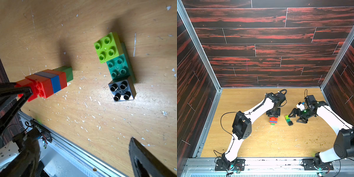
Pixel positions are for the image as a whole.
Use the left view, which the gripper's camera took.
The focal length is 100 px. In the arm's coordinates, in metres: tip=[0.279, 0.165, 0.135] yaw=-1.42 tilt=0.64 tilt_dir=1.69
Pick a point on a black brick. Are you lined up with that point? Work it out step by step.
Black brick: pixel (122, 90)
Spot straight below the gripper: (116, 101)
Gap right in the picture ≈ 0.005 m
Gap up in the picture ≈ 0.019 m
Picture right, in the arm's axes = (cos(yaw), sin(yaw)) = (cos(-1.42), sin(-1.42)) = (0.150, -0.989)
Picture up, in the arm's axes = (-sin(yaw), cos(yaw)) = (0.989, 0.150)
Move = gap right × picture right + gap up × picture up = 0.005 × (0.150, -0.989) + 0.019 × (0.989, 0.150) = (0.020, -0.002) m
Goal = tip + move = (0.279, 0.165) + (0.020, -0.002) = (0.299, 0.163) m
Distance to move = √(0.020² + (-0.002)²) = 0.02010 m
Lined up (within 0.02 m)? 0.02010 ≥ 0.02, so no
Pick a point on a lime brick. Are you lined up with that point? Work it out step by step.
Lime brick: pixel (106, 47)
Spot straight below the gripper: (116, 101)
Gap right in the picture ≈ -0.025 m
Gap up in the picture ≈ 0.075 m
Picture right, in the arm's axes = (cos(yaw), sin(yaw)) = (cos(-1.42), sin(-1.42)) = (0.150, -0.989)
Picture up, in the arm's axes = (-sin(yaw), cos(yaw)) = (0.989, 0.150)
Move = gap right × picture right + gap up × picture up = -0.025 × (0.150, -0.989) + 0.075 × (0.989, 0.150) = (0.070, 0.036) m
Goal = tip + move = (0.279, 0.165) + (0.070, 0.036) = (0.349, 0.201) m
Distance to move = √(0.070² + 0.036²) = 0.079 m
Lined up (within 0.02 m)? 0.079 ≥ 0.02, so no
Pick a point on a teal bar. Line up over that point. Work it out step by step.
Teal bar: pixel (119, 67)
Spot straight below the gripper: (116, 101)
Gap right in the picture ≈ -0.010 m, ignoring height (the point only appears right of the landing spot because of the viewpoint)
Gap up in the picture ≈ 0.046 m
Picture right, in the arm's axes = (cos(yaw), sin(yaw)) = (cos(-1.42), sin(-1.42)) = (0.150, -0.989)
Picture up, in the arm's axes = (-sin(yaw), cos(yaw)) = (0.989, 0.150)
Move = gap right × picture right + gap up × picture up = -0.010 × (0.150, -0.989) + 0.046 × (0.989, 0.150) = (0.044, 0.017) m
Goal = tip + move = (0.279, 0.165) + (0.044, 0.017) = (0.323, 0.182) m
Distance to move = √(0.044² + 0.017²) = 0.047 m
Lined up already (within 0.02 m)? 0.047 ≥ 0.02, so no
